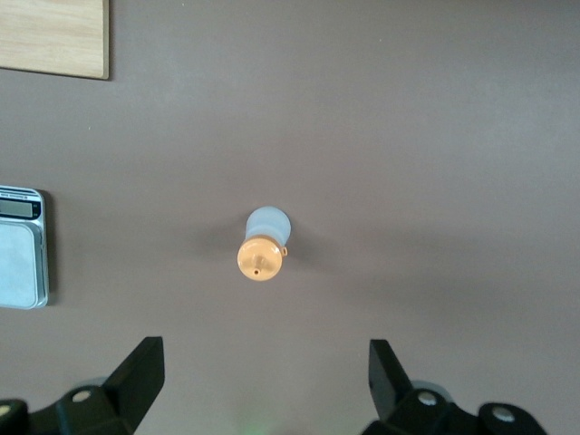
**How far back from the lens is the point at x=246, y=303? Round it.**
60 cm

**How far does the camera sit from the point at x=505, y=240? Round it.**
57 cm

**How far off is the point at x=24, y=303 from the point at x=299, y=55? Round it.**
59 cm

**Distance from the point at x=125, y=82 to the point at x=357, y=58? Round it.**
35 cm

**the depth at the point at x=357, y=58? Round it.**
51 cm

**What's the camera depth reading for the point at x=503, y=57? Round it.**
50 cm

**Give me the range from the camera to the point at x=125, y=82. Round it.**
52 cm

